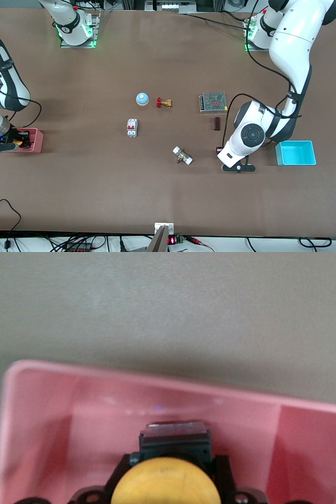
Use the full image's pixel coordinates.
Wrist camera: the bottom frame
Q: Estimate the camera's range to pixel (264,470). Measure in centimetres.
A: 20.3 cm, roughly.
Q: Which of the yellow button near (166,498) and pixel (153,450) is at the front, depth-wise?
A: The yellow button near (166,498), I think.
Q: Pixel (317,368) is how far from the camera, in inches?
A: About 7.7 in.
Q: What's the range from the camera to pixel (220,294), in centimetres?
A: It's about 18.8 cm away.
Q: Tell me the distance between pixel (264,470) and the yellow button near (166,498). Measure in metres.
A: Somewhere around 0.114 m.
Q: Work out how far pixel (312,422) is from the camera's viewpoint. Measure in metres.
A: I'd say 0.161 m.
